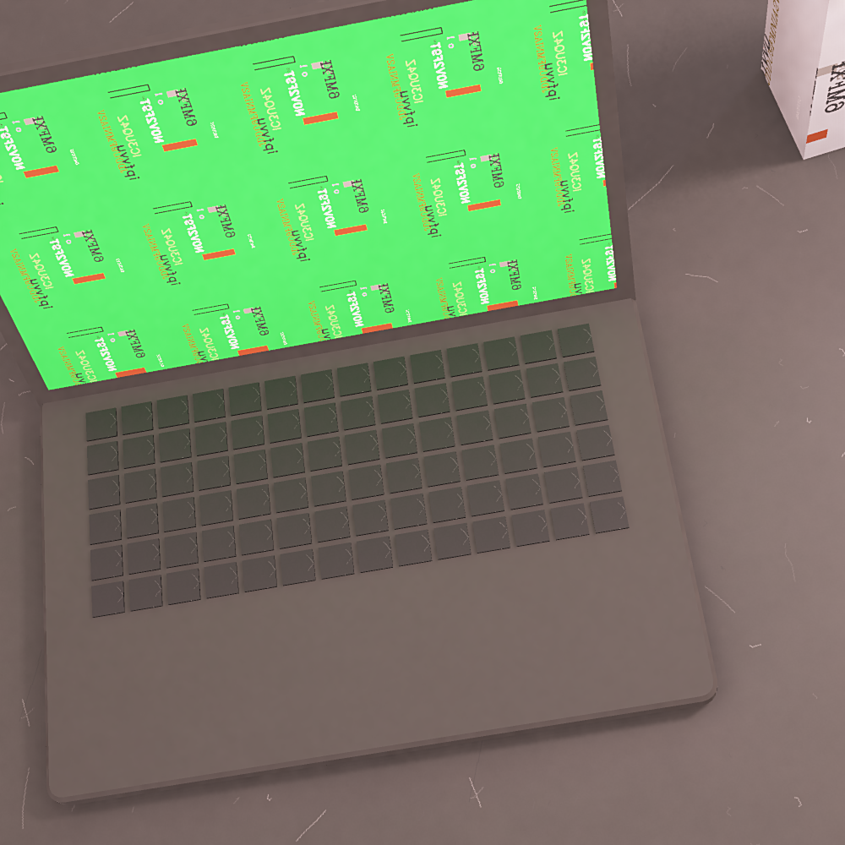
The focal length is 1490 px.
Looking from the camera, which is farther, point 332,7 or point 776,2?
point 776,2

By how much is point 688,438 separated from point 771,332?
0.236 feet

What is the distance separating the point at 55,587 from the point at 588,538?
0.862ft

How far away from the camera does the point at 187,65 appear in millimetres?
639

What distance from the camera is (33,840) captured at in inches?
27.40

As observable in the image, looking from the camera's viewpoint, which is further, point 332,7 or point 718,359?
point 718,359

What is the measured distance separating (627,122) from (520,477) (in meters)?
0.220

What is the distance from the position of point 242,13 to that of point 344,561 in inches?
14.05

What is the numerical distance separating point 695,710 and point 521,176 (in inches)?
10.18

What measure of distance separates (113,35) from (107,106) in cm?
25.9

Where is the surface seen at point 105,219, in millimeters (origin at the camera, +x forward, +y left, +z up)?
(695, 148, 95)

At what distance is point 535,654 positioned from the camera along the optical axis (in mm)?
686

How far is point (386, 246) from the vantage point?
718mm

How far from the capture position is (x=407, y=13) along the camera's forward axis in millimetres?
630

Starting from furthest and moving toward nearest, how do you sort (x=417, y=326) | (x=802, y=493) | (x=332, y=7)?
(x=417, y=326)
(x=802, y=493)
(x=332, y=7)

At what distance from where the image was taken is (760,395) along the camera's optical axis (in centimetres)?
73.6

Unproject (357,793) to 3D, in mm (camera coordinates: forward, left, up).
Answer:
(684, 30, -170)

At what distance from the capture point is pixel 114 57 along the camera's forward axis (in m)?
0.635

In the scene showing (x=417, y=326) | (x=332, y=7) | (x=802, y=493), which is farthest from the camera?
(x=417, y=326)

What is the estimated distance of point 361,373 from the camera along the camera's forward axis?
0.757m

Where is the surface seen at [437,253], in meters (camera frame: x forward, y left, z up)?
(0.723, -0.007, 0.082)

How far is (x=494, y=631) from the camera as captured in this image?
0.693 meters
